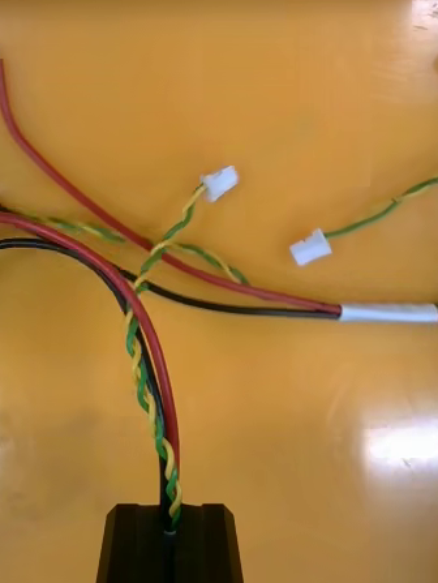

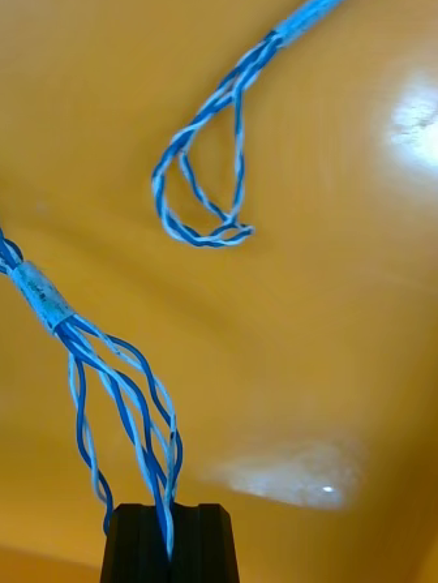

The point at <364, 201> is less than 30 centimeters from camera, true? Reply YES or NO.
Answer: YES
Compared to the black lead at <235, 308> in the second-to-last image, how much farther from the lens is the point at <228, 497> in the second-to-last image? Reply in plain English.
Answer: The point at <228, 497> in the second-to-last image sits 2.5 centimeters further back.
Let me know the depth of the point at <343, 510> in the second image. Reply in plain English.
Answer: It's 18.8 centimeters away.
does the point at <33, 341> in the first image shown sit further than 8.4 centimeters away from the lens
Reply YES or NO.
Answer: YES
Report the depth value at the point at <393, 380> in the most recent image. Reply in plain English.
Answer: I'd estimate 17.2 centimeters.
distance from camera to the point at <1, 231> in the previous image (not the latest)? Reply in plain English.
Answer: 11.3 centimeters, roughly.
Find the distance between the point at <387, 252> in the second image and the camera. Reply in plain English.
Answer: The camera is 15.6 centimeters from the point at <387, 252> in the second image.
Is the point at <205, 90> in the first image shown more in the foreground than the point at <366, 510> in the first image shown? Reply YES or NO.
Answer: YES
